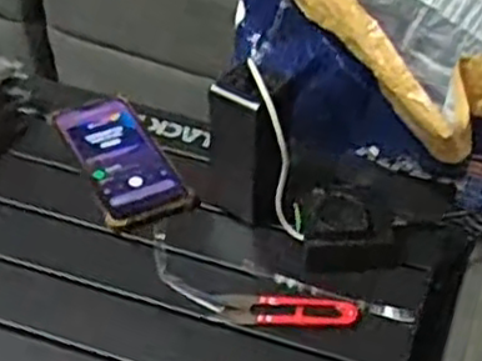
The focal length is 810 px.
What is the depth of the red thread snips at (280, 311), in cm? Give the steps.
Edges: (217, 308), (362, 313)
True size ≈ 11.7 cm
Size in the image = √((362 - 217)² + (313 - 308)²) = 145 px
Depth = focal length · true size / size in the image = 810 · 11.7 / 145 = 65.4 cm
